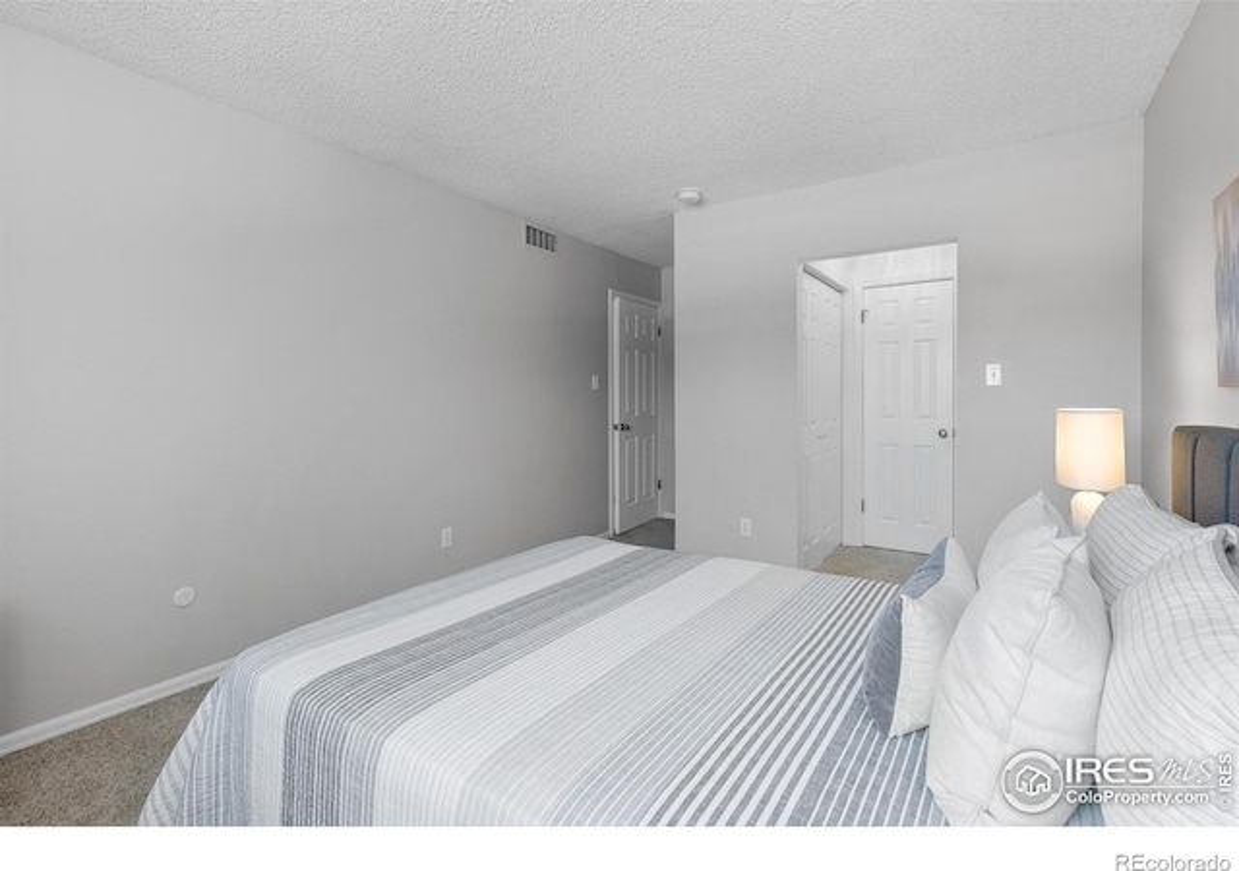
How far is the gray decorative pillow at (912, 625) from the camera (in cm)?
110.8
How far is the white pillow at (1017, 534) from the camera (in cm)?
152.7
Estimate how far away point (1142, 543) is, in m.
1.368
